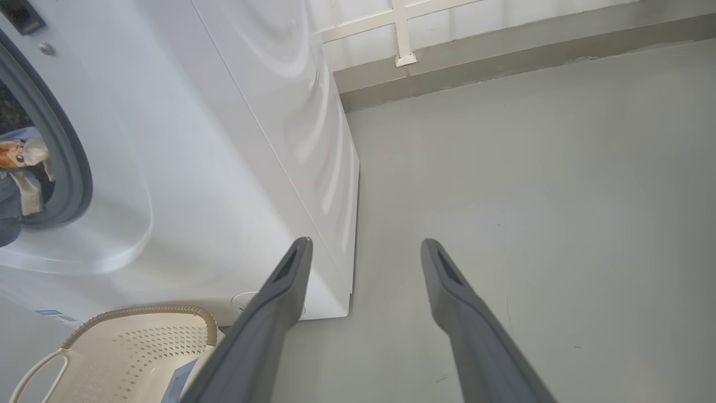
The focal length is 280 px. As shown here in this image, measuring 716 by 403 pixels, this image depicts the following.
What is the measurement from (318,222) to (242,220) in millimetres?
108

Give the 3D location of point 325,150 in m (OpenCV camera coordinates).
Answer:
(-0.053, -0.078, 0.430)

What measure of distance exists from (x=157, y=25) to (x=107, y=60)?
43 millimetres

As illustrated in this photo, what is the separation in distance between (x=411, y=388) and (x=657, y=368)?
0.266 m

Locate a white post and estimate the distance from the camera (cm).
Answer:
(403, 51), 87.4 cm

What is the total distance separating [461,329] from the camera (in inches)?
2.85

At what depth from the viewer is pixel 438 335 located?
0.367 m

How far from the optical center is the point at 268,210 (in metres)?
0.250

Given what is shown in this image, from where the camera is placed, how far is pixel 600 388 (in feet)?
0.910

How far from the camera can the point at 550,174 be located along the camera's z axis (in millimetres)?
507

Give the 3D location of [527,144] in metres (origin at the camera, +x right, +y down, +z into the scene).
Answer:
(0.360, -0.120, 0.584)

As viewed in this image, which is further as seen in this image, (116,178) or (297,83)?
(297,83)

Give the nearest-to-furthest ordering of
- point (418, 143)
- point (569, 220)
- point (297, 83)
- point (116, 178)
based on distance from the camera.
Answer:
point (116, 178) < point (297, 83) < point (569, 220) < point (418, 143)

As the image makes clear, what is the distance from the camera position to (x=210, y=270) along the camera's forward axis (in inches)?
12.78

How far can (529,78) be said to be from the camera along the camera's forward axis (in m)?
0.778

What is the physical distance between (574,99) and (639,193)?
12.97 inches

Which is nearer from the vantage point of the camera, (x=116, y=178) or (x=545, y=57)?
(x=116, y=178)

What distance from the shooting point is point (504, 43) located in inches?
33.08
